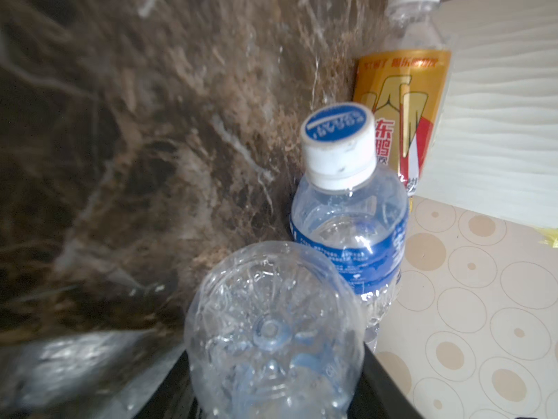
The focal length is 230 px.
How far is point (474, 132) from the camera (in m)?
0.225
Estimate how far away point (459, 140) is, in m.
0.235
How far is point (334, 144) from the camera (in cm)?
9.2
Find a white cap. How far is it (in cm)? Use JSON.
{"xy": [338, 130], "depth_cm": 9.4}
